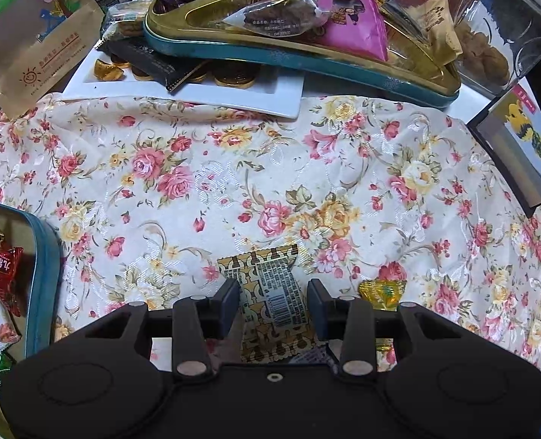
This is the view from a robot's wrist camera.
**Question:** Distance between the small gold-wrapped candy @ (x=382, y=292) and the floral cloth @ (x=235, y=184) please
**Answer:** 12.5 cm

**Question:** By how much does the camera's distance to the spot at pixel (x=487, y=169) exceed its distance to the teal tin @ (x=273, y=54)?
**Answer:** 3.3 cm

**Question:** Depth check: which is nearer the camera, the gold patterned snack packet @ (x=269, y=294) or the spot at pixel (x=485, y=135)?
**Answer:** The gold patterned snack packet @ (x=269, y=294)

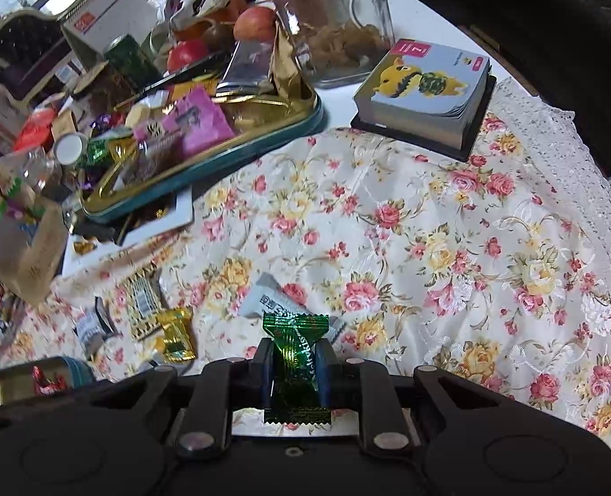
**Question:** Distance between the green candy wrapper @ (x=295, y=365) and the spot at pixel (x=365, y=27) please
**Answer:** 34.7 cm

**Question:** By how much does the camera's distance to the spot at pixel (x=513, y=214) exceed its distance to the green candy wrapper @ (x=295, y=365)?
**Answer:** 10.8 cm

**Question:** Depth check: which is nearer the camera, the spot at pixel (x=326, y=58) or the spot at pixel (x=537, y=315)?
**Answer:** The spot at pixel (x=537, y=315)

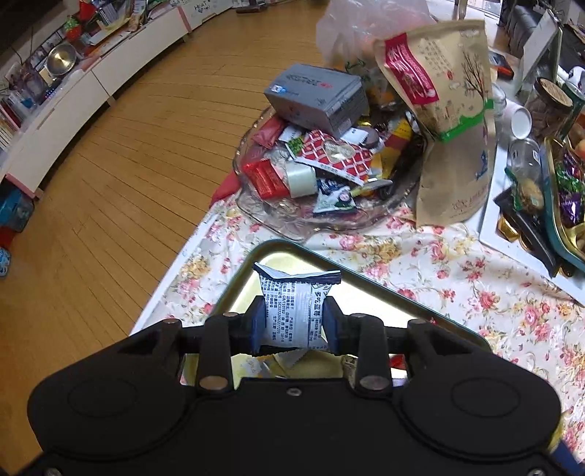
**Question:** Distance between the spot at pixel (x=233, y=297) and the white snack packet @ (x=294, y=311) please
**Answer:** 18.3 cm

**Question:** Depth check: which is nearer the camera, the gold tray @ (x=384, y=289) or the white snack packet @ (x=294, y=311)?
**Answer:** The white snack packet

